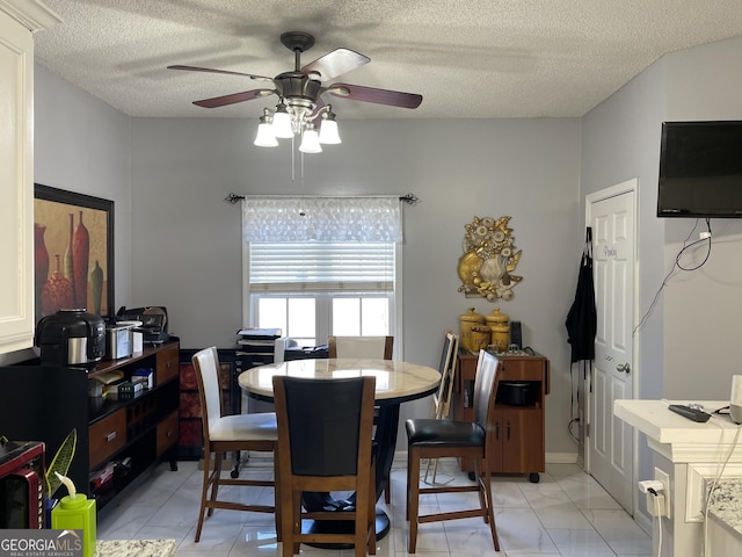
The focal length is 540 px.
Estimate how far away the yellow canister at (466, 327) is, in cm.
412.9
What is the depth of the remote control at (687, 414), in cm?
152.4
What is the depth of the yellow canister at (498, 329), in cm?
402.0
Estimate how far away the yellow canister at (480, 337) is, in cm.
402.0
